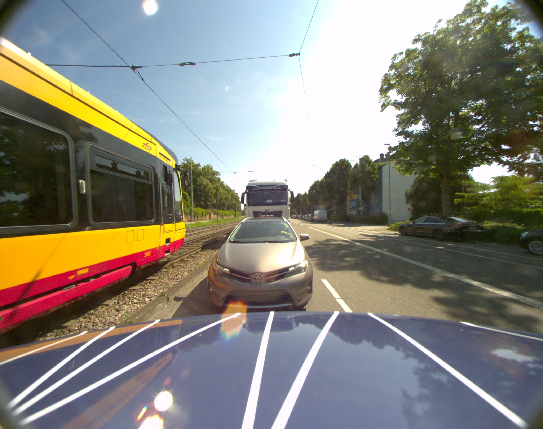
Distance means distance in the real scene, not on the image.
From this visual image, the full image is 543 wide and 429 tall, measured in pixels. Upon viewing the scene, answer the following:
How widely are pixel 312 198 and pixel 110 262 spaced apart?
61550 millimetres

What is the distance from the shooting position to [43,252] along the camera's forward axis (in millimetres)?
2250

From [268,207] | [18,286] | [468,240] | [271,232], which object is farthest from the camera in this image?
[468,240]

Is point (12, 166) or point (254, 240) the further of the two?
point (254, 240)

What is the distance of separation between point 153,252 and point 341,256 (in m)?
5.99

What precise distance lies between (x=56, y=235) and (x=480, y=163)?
70.7 ft

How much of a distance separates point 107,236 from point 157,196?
82.9 inches

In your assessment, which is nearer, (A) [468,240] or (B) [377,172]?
(A) [468,240]

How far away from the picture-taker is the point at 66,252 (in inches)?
98.2

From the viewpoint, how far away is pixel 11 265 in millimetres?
1977

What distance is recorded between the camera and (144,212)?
13.2ft

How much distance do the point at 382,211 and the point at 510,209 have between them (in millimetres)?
17231

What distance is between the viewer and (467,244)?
33.9 feet

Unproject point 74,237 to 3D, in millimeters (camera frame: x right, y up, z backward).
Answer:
(-2726, -289, -2620)

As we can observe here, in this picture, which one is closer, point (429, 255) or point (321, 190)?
point (429, 255)

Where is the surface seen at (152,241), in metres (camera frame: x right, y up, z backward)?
(-2.80, -0.59, -4.45)

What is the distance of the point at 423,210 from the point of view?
20.2m

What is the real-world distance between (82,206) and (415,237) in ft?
55.3

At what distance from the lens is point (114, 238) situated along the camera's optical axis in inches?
127

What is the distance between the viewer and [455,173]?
51.0 feet

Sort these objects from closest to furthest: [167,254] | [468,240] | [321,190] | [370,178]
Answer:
[167,254] < [468,240] < [370,178] < [321,190]

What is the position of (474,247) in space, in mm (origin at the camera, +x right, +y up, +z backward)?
(9970, -1532, -9429)

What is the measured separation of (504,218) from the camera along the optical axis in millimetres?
13378
